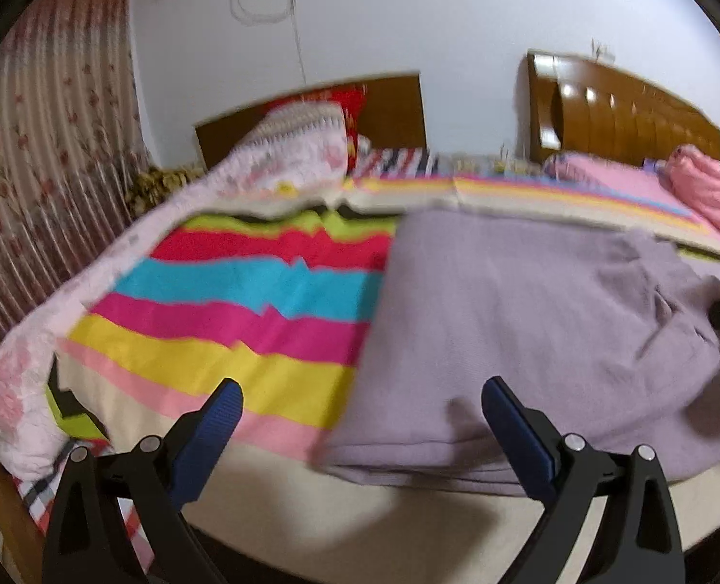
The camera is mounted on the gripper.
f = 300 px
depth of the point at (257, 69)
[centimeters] It's about 132 centimeters away.
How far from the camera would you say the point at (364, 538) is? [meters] About 0.10 meters.
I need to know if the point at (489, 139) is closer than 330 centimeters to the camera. Yes.
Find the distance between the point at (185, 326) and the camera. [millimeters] About 225 millimeters.
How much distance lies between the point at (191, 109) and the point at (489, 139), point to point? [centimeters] I'd say 187 centimeters.
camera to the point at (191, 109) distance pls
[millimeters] About 1483 millimeters.
